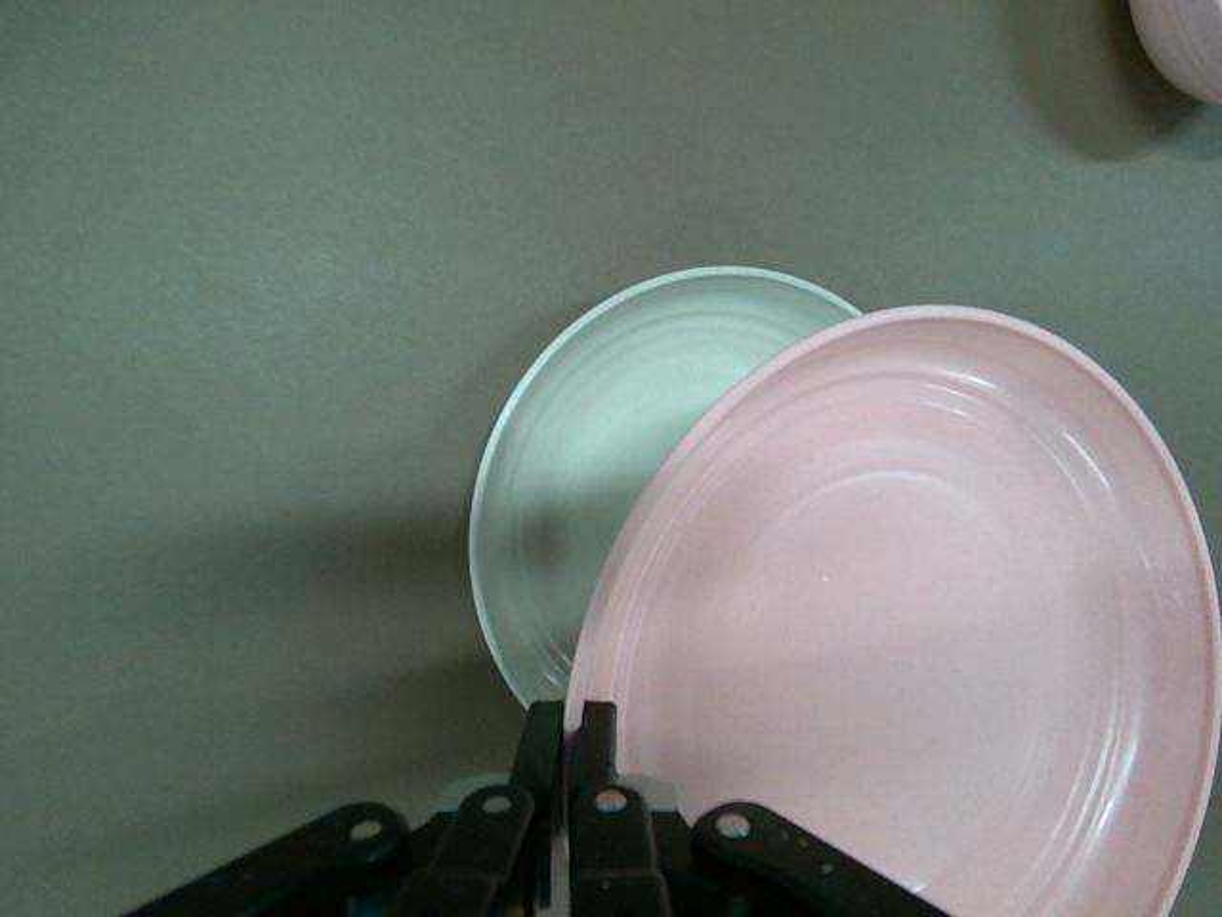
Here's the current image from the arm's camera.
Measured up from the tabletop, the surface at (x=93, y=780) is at 0 mm.
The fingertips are 118 mm off the tabletop.
